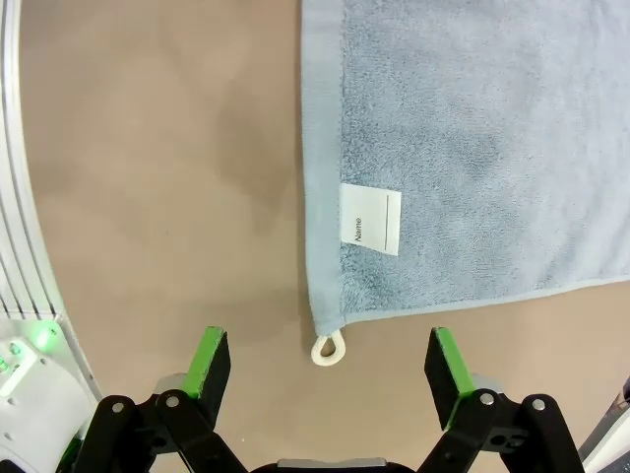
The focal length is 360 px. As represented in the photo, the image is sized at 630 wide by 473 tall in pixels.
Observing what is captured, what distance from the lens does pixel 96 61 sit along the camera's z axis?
13.4 centimetres

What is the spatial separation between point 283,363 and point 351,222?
10.3 cm

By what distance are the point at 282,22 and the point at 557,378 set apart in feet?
1.211

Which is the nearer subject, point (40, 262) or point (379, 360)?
point (379, 360)

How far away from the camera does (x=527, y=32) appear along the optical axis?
148mm

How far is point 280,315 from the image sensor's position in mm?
203

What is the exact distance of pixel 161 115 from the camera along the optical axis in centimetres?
15.1

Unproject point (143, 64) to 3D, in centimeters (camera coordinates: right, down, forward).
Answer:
(-8.2, -8.4, 13.9)

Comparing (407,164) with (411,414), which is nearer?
(407,164)

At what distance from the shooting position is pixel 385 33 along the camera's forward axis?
146 mm

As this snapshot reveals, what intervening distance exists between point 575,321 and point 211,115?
0.313 meters

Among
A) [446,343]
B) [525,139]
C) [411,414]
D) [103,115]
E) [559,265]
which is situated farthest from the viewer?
[411,414]

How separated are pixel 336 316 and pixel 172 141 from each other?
5.16 inches

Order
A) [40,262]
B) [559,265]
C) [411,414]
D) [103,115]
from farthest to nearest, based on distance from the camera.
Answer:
[40,262] > [411,414] > [559,265] > [103,115]

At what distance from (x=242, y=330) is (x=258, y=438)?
111 millimetres

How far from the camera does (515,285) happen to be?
21.4 cm

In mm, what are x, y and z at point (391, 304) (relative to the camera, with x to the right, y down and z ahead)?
(44, 36, 207)

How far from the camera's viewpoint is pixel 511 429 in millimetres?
82

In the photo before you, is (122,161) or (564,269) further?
(564,269)

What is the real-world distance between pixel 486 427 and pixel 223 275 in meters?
0.149

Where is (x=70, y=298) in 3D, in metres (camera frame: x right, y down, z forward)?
(-0.154, 0.035, 0.184)

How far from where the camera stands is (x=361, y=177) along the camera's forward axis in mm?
174

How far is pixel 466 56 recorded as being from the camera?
0.502 feet
